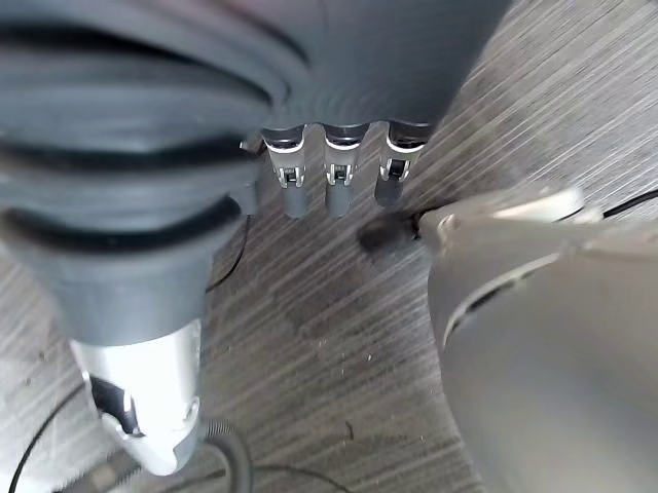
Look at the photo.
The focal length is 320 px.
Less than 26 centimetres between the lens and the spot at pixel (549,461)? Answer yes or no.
Yes

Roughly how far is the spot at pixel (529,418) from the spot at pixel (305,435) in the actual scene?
The distance from the spot at pixel (529,418) to the spot at pixel (305,435) is 75.2 centimetres.

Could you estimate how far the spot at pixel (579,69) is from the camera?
The spot at pixel (579,69) lies at roughly 47.7 centimetres from the camera.

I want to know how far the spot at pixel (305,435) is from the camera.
The distance between the lens and the spot at pixel (305,435) is 78.6 centimetres.

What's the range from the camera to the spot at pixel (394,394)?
The camera sees the spot at pixel (394,394) at a depth of 69.9 centimetres.

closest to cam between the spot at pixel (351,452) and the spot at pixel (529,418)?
Checking the spot at pixel (351,452) against the spot at pixel (529,418), the one with less depth is the spot at pixel (529,418).

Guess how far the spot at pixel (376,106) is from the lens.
From where the picture was taken, the spot at pixel (376,106) is about 8.0 centimetres away.

